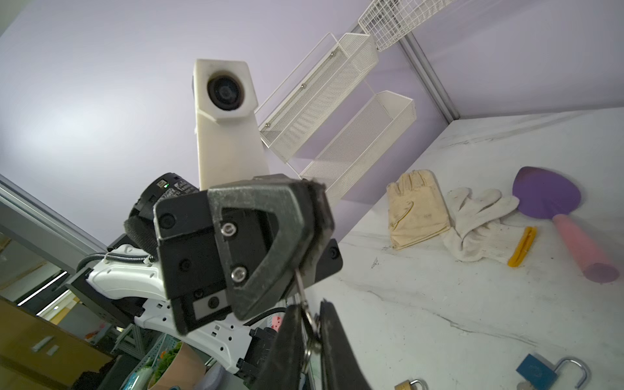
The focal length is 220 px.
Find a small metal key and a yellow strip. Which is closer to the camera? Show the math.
Small metal key: at (299, 285), depth: about 8.8 cm
Yellow strip: at (522, 246), depth: about 32.4 cm
Depths: 8.8 < 32.4
Answer: small metal key
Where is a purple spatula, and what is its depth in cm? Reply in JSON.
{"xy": [546, 195], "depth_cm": 34.6}
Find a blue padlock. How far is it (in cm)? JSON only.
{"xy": [537, 371], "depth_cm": 23.9}
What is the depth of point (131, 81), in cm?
55.0
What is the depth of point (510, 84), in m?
0.512
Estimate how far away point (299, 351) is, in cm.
7.0
